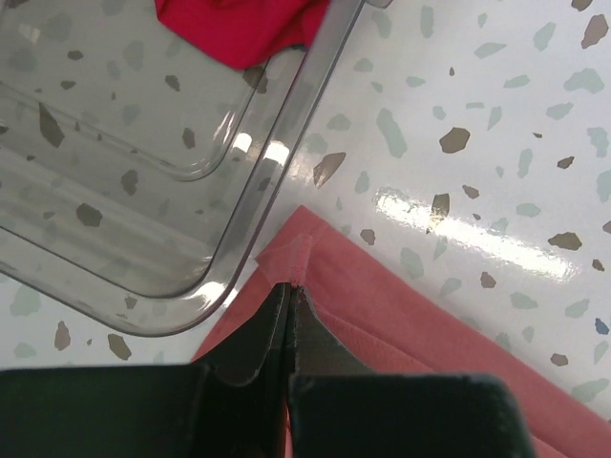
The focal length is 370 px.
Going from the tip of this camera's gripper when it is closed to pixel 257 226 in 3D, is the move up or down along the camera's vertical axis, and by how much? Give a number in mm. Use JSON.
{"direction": "up", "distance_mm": 27}

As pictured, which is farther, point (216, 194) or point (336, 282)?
point (216, 194)

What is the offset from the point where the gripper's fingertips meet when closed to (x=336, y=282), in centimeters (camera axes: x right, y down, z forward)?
(2.2, 0.5, 6.5)

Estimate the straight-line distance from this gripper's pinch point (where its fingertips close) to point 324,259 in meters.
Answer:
0.070

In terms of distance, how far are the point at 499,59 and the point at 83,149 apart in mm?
275

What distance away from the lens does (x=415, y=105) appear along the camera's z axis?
0.754 ft

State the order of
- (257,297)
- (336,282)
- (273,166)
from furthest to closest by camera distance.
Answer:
(257,297)
(336,282)
(273,166)

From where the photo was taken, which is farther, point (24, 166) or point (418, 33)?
point (24, 166)

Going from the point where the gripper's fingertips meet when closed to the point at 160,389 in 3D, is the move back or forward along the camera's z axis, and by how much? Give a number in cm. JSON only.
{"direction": "back", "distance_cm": 11.6}

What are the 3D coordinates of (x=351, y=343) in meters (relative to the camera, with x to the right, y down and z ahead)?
(0.023, 0.063, 0.211)

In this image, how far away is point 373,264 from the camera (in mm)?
222

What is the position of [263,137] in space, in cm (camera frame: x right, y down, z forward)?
(-3.1, -6.1, 23.9)

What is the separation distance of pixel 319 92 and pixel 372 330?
0.437 ft

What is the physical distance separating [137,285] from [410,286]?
181 mm

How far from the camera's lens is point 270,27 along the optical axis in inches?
8.48

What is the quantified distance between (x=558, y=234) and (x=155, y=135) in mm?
264

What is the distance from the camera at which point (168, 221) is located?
247 millimetres

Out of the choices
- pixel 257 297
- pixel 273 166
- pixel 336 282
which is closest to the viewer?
pixel 273 166

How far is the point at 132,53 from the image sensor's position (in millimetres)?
245

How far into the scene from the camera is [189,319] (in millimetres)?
158

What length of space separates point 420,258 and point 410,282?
0.017 metres

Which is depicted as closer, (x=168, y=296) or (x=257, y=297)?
(x=168, y=296)

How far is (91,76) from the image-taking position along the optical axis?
0.249m

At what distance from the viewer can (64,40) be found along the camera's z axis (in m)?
0.250

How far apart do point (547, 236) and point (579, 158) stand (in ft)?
0.164

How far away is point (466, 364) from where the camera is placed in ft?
0.685

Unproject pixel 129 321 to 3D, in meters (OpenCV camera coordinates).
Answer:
(-0.078, 0.038, 0.158)
